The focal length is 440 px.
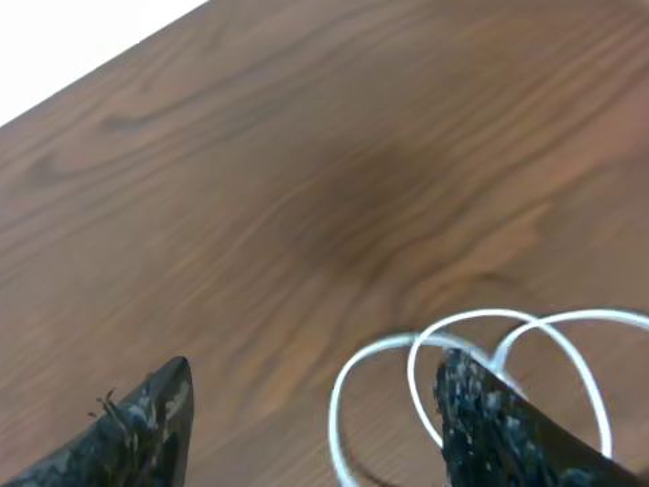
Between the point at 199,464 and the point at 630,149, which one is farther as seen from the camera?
the point at 630,149

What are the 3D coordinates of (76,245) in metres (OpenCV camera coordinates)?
(-0.193, 0.002, 0.332)

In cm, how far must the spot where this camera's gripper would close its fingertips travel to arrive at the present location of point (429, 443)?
17.7

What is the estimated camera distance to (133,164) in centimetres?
35.2

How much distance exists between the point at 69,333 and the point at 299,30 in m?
0.304

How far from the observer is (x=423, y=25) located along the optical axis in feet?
1.162

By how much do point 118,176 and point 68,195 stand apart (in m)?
0.045

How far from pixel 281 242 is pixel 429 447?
0.507 ft

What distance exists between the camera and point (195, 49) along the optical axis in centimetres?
38.9

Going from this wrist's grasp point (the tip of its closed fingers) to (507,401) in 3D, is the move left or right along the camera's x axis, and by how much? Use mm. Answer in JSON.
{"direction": "right", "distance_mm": 33}

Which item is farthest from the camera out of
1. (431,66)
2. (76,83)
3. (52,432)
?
(76,83)

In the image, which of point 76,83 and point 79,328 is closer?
point 79,328

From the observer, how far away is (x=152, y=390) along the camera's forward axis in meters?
0.080

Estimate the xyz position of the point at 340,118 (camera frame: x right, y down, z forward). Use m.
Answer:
(0.012, -0.095, 0.334)

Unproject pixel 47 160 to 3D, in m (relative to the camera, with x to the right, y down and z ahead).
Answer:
(-0.240, -0.072, 0.370)

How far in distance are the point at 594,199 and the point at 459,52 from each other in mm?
149

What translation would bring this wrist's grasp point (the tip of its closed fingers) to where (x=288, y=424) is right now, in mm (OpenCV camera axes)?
(-18, 72, 164)

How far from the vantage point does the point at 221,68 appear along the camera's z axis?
0.375m

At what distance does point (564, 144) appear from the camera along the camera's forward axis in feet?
0.969

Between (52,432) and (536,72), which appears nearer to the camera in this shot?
(52,432)

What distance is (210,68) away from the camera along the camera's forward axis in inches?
14.84

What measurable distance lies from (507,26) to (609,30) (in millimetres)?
69

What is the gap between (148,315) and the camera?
30.0cm

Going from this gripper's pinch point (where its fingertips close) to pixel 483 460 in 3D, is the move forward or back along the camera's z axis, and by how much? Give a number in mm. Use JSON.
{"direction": "back", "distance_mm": 32}

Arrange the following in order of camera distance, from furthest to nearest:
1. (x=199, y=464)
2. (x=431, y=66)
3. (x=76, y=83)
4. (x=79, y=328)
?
1. (x=76, y=83)
2. (x=431, y=66)
3. (x=79, y=328)
4. (x=199, y=464)

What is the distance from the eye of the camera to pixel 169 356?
0.940 ft

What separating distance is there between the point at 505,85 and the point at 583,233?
0.121m
